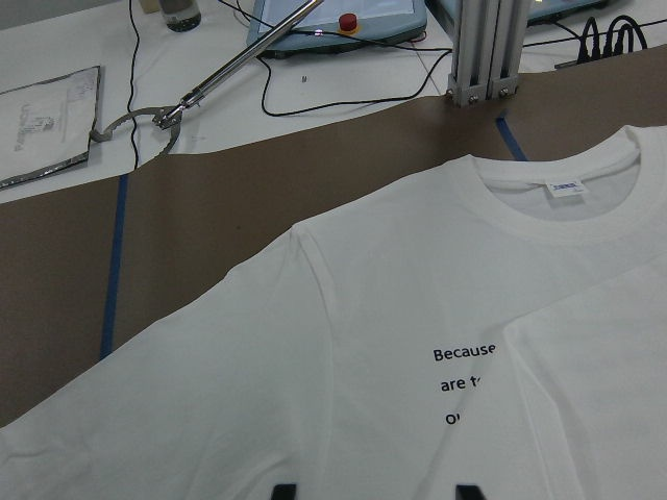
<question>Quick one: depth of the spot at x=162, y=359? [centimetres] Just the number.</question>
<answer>38.4</answer>
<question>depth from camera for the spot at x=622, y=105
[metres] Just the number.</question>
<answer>0.482</answer>
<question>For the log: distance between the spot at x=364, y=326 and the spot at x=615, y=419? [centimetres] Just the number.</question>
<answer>17.8</answer>
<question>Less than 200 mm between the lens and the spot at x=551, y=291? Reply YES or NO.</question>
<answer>NO</answer>
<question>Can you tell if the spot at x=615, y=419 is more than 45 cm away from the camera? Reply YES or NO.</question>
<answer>NO</answer>
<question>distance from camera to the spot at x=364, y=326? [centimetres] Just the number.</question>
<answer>37.7</answer>
